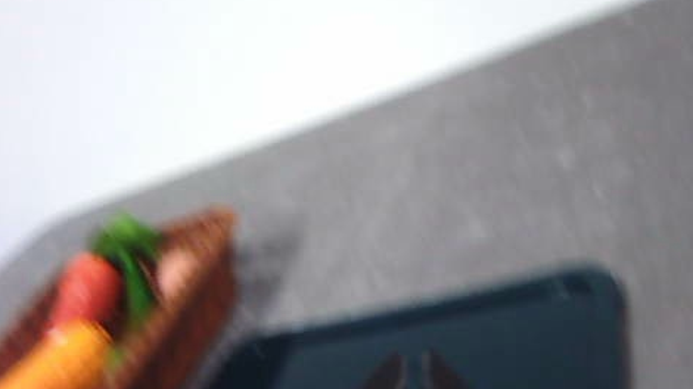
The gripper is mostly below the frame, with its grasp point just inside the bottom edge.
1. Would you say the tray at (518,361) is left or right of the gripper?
right
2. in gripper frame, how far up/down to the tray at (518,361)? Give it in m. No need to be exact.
down 0.12 m
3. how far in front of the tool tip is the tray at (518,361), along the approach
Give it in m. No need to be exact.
0.18 m
